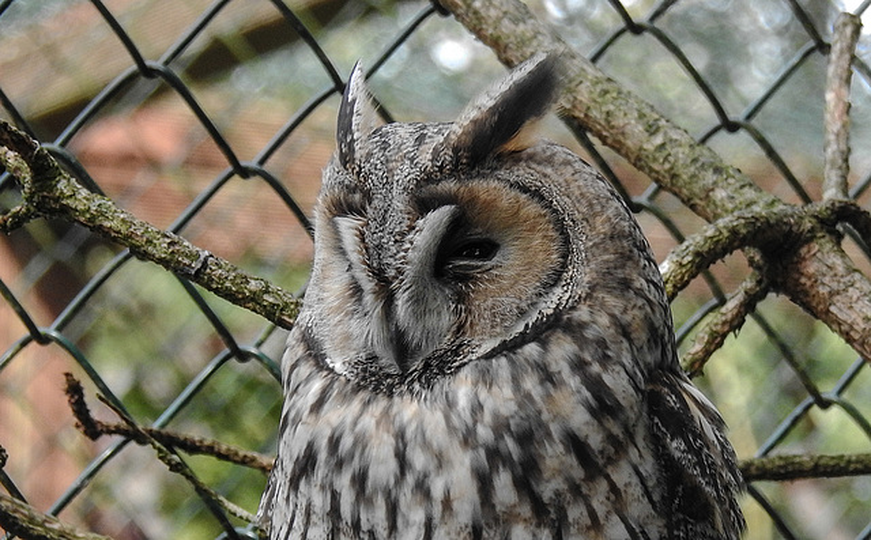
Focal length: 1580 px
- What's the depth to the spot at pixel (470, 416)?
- 40.6 cm
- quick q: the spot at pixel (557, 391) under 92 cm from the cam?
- yes
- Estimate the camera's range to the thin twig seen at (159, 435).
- 45.0 cm
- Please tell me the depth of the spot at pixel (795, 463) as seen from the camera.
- 47.2 cm
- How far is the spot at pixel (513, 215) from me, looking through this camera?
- 41.1 cm
